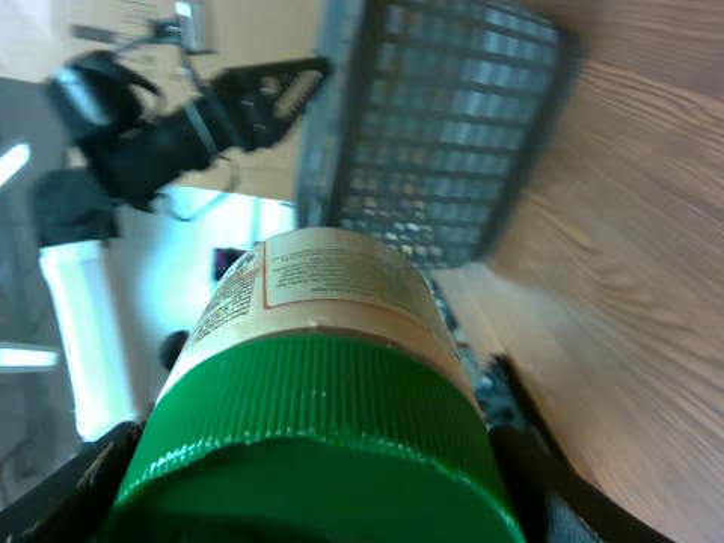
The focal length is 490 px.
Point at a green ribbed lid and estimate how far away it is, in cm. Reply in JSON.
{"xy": [317, 442], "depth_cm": 6.6}
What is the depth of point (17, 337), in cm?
429.0
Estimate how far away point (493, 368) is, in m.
0.67
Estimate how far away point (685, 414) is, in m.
0.39
